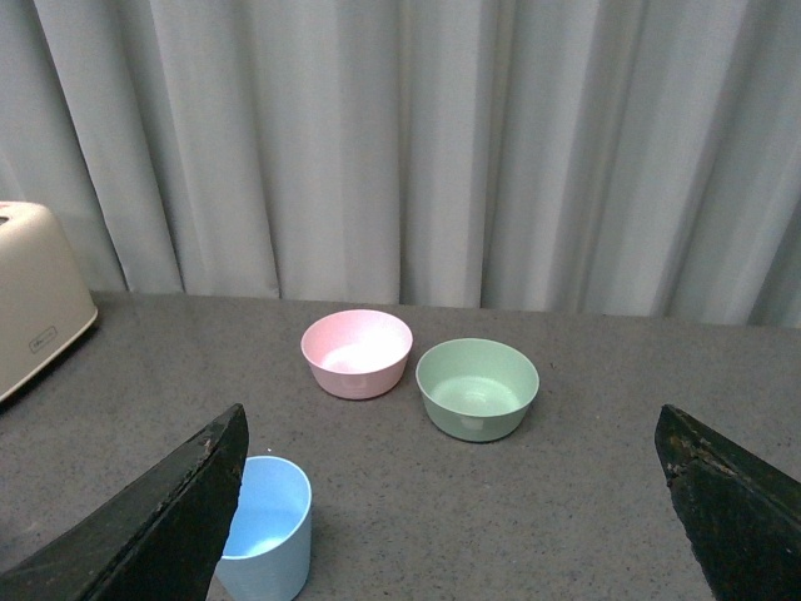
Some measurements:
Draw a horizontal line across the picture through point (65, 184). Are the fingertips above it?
no
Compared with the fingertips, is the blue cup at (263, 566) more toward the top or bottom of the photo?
bottom
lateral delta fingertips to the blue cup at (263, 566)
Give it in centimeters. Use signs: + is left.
9.1
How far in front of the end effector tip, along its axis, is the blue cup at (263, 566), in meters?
0.103
